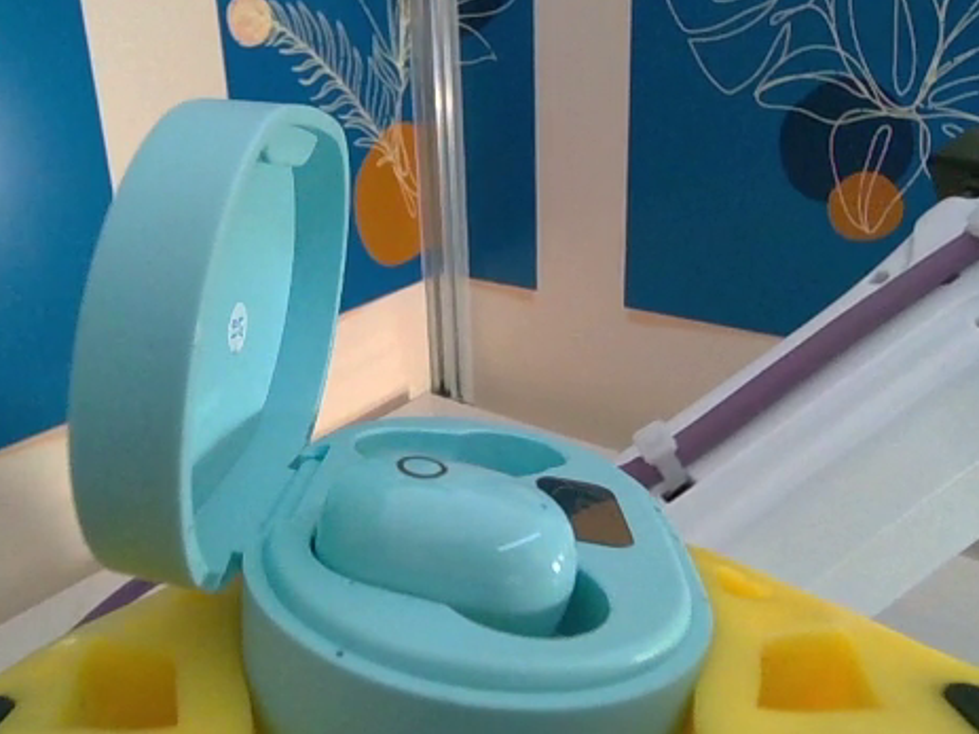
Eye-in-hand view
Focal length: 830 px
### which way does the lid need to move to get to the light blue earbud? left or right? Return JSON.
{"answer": "right"}

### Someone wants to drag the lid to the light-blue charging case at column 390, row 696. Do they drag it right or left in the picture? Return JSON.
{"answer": "right"}

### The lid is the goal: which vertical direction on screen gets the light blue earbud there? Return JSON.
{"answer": "up"}

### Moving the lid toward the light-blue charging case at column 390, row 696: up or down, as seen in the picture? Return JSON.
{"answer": "down"}

